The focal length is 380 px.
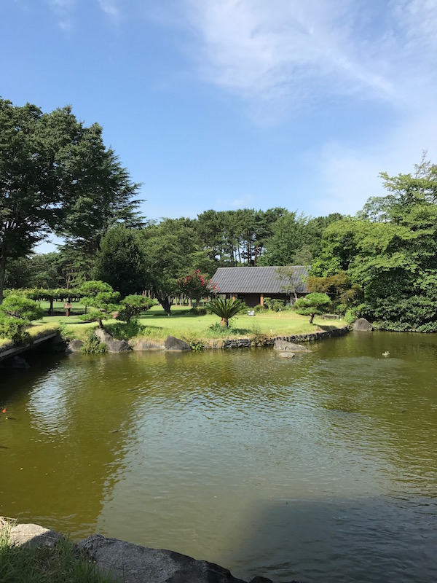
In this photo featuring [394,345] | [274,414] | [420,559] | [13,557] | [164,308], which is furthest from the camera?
[164,308]

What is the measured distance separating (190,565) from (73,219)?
2693cm

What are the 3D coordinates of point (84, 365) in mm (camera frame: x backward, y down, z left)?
(-15695, 3070, 5580)

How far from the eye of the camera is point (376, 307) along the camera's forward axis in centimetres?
3000

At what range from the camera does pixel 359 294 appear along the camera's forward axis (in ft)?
103

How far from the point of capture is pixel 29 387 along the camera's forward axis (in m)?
12.4

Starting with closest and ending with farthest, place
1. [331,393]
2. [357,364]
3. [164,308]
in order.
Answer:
[331,393] → [357,364] → [164,308]

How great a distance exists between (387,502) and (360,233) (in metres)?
28.2

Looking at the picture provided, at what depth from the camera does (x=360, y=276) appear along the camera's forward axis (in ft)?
101

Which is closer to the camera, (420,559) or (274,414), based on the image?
(420,559)

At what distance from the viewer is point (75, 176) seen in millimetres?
25391

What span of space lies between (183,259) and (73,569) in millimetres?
31769

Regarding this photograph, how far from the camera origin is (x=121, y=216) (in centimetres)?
4000

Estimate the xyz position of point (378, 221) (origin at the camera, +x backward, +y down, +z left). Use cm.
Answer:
(-3006, -553, -1272)

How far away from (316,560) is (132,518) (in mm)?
2440

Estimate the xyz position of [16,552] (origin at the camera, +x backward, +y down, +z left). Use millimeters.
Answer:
(-3084, 2130, 1649)

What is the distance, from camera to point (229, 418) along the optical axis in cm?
920

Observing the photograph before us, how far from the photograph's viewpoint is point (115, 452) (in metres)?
7.37

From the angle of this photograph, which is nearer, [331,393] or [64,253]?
[331,393]

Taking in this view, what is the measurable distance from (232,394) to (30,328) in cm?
1049

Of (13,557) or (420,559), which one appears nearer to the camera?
(13,557)

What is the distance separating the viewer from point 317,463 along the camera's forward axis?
6750 millimetres

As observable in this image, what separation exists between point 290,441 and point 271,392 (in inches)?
146
